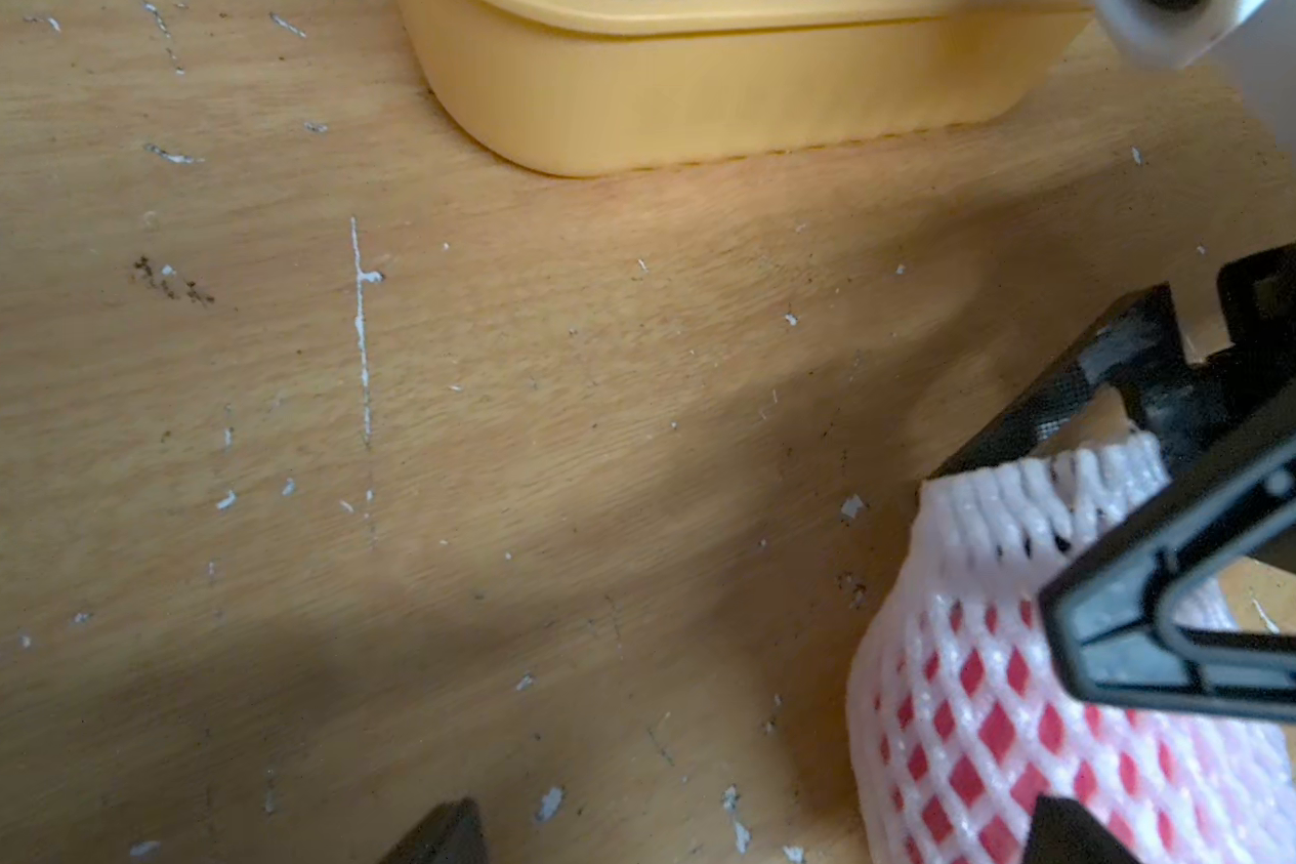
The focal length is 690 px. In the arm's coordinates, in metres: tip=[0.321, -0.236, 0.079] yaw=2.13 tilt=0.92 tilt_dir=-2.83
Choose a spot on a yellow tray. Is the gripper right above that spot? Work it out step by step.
Yellow tray: at (585, 82)
Spot straight below the gripper: (649, 812)
Offset right in the picture ≈ -0.032 m
Offset up in the picture ≈ 0.150 m
Picture right, in the arm's axes = (cos(yaw), sin(yaw)) = (cos(2.13), sin(2.13)) = (-0.531, 0.848)
Picture up, in the arm's axes = (-sin(yaw), cos(yaw)) = (-0.848, -0.531)
Move = offset right * picture right + offset up * picture up = -0.032 * (-0.531, 0.848) + 0.150 * (-0.848, -0.531) = (-0.110, -0.107) m
Target = tip + move = (0.321, -0.236) + (-0.110, -0.107) = (0.211, -0.343) m
Distance to move = sqrt((-0.110)^2 + (-0.107)^2) = 0.153 m
Lined up (within 0.02 m)? 0.153 >= 0.02, so no
